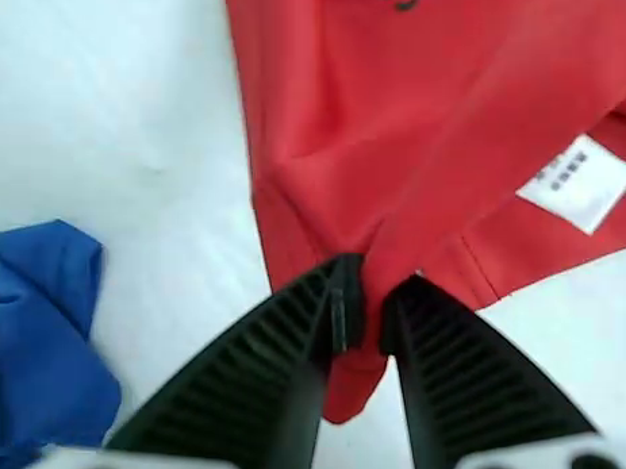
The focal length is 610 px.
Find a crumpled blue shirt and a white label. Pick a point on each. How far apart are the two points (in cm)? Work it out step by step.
Crumpled blue shirt: pixel (27, 352), depth: about 21.3 cm
White label: pixel (579, 180), depth: about 20.5 cm
Gap in the image plane: about 19.9 cm
Depth gap = 21.3 - 20.5 = 0.8 cm
Straight-line distance = sqrt(gap in the image plane^2 + depth gap^2) = sqrt(19.9^2 + 0.8^2) = 19.9 cm
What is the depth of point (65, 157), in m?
0.222
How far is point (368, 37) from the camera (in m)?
0.191
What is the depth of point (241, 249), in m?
0.231
